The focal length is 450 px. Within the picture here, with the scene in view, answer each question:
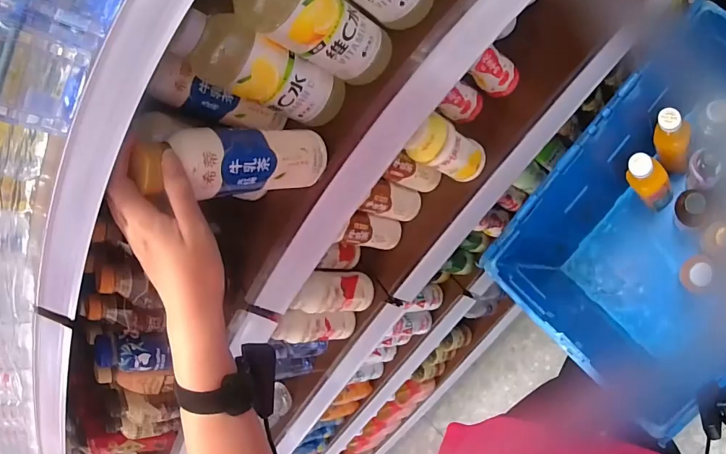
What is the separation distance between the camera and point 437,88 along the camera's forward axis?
1.366 feet

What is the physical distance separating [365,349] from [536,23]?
658mm

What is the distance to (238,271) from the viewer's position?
57.0cm

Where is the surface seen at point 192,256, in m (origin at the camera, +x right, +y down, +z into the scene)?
(-0.130, 0.021, 0.318)

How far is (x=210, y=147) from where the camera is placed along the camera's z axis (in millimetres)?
340

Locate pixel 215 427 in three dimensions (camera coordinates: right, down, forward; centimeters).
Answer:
(-13.8, 16.5, 34.1)

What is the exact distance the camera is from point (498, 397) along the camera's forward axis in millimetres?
1465

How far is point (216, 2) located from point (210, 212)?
0.30 meters

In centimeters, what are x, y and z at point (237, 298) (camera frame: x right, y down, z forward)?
(-16.4, 8.8, 54.7)

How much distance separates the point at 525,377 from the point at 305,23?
135.1cm

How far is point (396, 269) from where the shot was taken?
0.78m

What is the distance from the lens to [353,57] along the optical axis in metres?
0.40

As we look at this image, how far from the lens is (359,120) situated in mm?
445

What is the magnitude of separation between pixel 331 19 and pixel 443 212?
0.44 meters

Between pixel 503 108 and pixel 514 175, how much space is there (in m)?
0.14

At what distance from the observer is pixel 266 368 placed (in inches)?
16.54

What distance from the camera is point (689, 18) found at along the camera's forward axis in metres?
0.52
